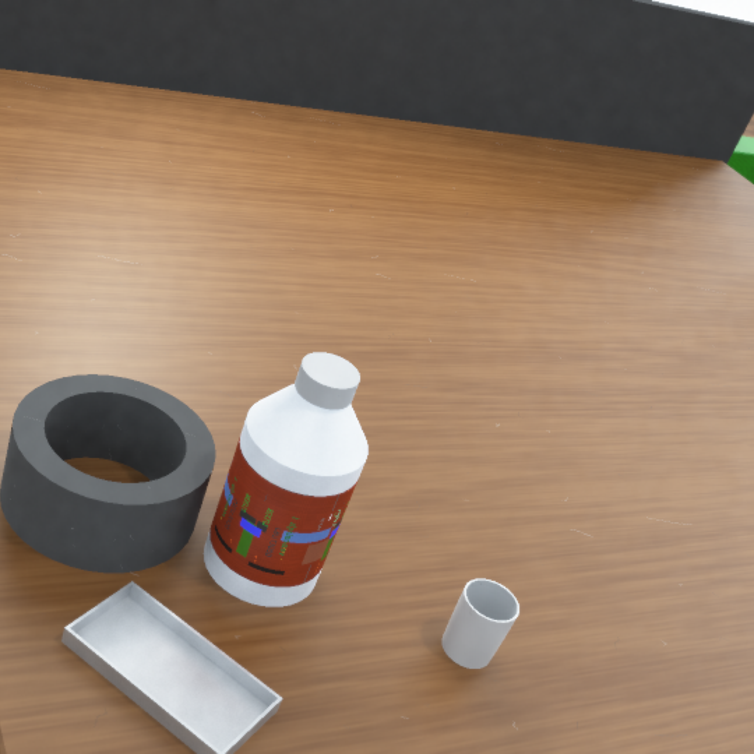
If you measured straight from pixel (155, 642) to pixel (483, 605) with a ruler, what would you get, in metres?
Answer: 0.182
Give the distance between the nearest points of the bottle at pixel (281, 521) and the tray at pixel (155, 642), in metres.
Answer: 0.043
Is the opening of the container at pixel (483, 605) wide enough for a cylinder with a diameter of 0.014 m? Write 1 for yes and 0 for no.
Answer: 1
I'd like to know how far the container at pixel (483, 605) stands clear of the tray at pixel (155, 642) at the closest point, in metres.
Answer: 0.110
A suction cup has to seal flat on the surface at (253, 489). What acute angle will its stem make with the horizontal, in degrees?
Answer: 0
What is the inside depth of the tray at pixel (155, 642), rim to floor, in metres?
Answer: 0.008
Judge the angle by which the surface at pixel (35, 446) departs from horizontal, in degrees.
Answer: 0
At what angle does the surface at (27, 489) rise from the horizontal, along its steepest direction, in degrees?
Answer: 90
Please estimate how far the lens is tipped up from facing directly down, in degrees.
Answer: 59
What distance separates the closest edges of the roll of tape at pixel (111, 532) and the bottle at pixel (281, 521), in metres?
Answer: 0.009
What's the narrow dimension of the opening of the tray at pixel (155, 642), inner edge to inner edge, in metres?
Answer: 0.045
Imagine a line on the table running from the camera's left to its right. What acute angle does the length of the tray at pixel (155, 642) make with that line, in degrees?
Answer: 32
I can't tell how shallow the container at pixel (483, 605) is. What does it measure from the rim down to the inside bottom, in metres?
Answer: 0.035
